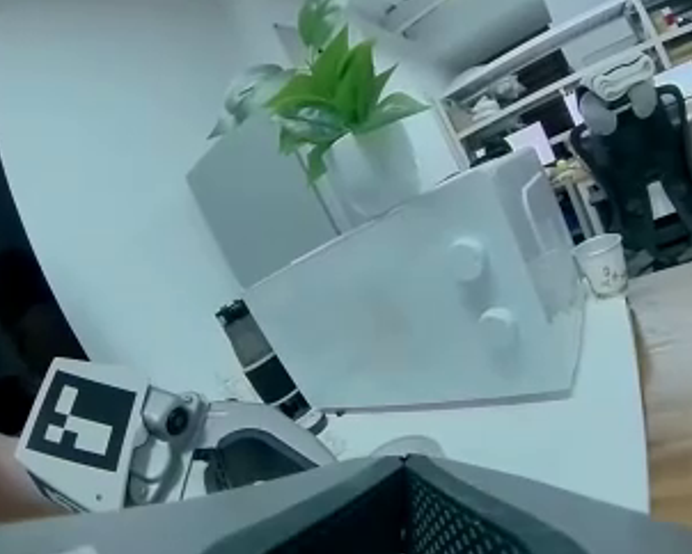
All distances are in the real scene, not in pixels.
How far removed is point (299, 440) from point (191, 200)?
1.227 meters

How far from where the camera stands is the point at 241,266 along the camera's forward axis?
1253 mm

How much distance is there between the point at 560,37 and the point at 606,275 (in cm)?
352.1

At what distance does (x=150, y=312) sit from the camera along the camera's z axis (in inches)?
41.94

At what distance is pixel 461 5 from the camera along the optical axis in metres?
2.960

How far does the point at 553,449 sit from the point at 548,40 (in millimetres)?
3706

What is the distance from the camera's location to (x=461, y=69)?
144.43 inches

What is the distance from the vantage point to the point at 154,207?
3.791 feet

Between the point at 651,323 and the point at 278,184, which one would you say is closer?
the point at 651,323

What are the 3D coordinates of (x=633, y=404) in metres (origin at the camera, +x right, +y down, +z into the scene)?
(0.263, 0.119, 0.241)

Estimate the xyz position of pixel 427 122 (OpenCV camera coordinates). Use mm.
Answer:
(696, -1403, 2920)

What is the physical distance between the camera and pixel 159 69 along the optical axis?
127.0 cm

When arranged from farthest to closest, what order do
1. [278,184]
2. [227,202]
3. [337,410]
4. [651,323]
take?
[227,202] > [278,184] > [337,410] > [651,323]

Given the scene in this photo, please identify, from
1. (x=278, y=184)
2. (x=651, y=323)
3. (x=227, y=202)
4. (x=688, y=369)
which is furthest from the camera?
(x=227, y=202)

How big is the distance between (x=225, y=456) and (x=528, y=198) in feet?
1.216

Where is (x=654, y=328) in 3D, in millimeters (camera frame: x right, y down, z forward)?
(389, 64, 332)

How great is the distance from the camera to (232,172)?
3.601ft

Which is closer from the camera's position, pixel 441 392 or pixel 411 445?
pixel 411 445

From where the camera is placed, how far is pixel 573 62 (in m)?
2.904

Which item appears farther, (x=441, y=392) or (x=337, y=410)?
(x=337, y=410)

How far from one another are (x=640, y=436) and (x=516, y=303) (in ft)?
0.540

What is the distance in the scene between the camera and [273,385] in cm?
64.0

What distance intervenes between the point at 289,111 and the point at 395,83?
287.6 cm
